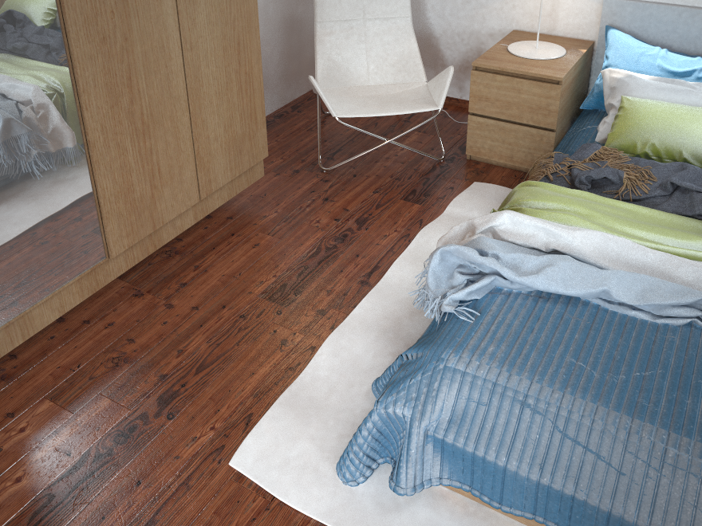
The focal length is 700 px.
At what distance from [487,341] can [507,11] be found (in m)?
2.28

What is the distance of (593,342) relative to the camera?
1.92m

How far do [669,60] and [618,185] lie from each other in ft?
3.16

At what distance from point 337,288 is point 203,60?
0.97 meters

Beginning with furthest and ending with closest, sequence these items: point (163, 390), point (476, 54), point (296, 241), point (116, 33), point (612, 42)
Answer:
point (476, 54)
point (612, 42)
point (296, 241)
point (163, 390)
point (116, 33)

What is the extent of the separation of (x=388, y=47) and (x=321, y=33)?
0.36 meters

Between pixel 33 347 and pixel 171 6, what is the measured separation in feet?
3.98

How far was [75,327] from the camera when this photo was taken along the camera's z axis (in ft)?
8.11

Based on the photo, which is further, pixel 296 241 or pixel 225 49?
pixel 296 241

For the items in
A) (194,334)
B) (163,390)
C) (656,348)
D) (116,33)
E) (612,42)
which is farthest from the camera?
(612,42)

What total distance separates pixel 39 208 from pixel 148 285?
2.10 ft

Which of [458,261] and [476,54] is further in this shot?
[476,54]

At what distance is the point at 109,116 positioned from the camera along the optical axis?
217 cm

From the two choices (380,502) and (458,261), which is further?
(458,261)

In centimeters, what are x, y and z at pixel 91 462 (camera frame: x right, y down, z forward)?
(-70, 53, 203)

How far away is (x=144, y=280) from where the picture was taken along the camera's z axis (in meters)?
2.68

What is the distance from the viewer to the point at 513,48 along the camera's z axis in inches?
129

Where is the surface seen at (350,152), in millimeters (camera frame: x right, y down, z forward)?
(-3, -559, 3520)

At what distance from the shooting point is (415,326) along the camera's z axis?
2400 mm

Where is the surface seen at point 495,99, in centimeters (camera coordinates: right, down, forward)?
(68, -76, 317)

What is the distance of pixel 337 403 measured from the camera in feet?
7.04

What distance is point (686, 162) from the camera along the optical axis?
2475 millimetres

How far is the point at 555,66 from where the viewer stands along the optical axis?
308 centimetres
